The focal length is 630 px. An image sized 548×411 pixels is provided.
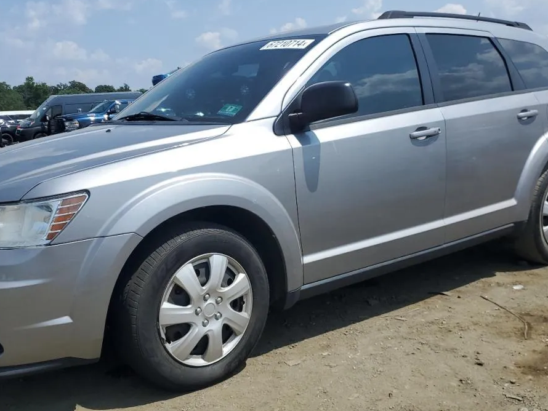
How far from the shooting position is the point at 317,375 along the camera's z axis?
125 inches

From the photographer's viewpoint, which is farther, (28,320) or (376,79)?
(376,79)

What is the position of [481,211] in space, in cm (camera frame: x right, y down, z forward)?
(139, 4, 429)

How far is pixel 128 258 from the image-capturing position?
2830mm

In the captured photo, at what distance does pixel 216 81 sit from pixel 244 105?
1.59ft

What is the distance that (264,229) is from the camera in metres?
3.23

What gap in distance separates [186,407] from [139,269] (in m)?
0.68

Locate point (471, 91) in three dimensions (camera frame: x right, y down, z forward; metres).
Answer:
(1.33, -0.76, 4.31)

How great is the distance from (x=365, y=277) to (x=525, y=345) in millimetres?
931

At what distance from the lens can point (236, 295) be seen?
10.1 feet

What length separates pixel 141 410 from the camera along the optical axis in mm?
2872

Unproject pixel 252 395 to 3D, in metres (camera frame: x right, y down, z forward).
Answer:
(-0.10, 0.90, 2.99)

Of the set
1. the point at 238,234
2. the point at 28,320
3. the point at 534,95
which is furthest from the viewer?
the point at 534,95

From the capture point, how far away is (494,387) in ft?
9.87

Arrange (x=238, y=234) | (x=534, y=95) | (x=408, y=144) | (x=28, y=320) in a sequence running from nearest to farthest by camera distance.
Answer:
(x=28, y=320)
(x=238, y=234)
(x=408, y=144)
(x=534, y=95)

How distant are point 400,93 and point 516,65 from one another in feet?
4.42

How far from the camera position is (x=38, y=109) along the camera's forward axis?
2651cm

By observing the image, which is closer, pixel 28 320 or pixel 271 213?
pixel 28 320

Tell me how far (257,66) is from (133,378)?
188 centimetres

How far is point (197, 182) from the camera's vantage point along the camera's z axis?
117 inches

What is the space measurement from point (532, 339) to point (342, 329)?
106 centimetres

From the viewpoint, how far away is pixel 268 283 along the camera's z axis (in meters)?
3.26

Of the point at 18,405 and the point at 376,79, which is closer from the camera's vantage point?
the point at 18,405
